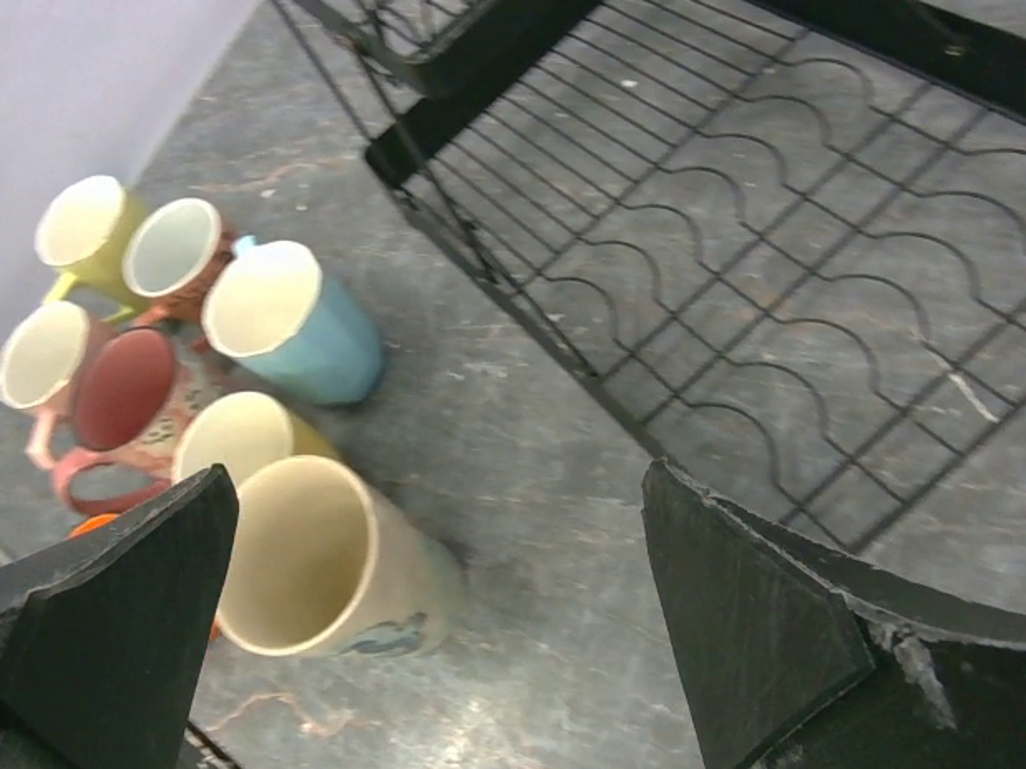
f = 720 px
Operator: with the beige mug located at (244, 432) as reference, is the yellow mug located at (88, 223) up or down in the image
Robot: Up
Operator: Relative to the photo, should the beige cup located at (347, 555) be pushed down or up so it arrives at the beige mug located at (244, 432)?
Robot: Up
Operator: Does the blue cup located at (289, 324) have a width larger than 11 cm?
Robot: No
